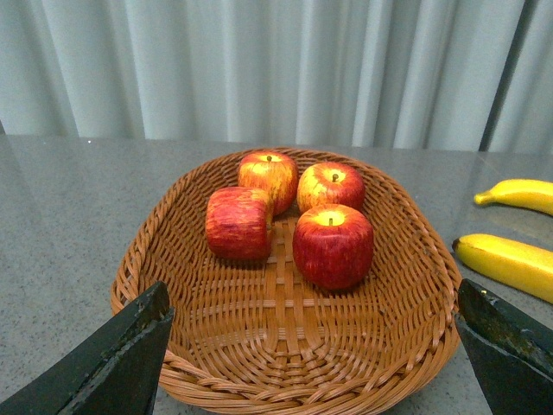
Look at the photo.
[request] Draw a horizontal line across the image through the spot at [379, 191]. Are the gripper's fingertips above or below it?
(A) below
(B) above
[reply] A
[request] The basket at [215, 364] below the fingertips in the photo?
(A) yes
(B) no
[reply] A
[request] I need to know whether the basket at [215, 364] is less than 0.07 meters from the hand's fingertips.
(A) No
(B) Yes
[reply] A
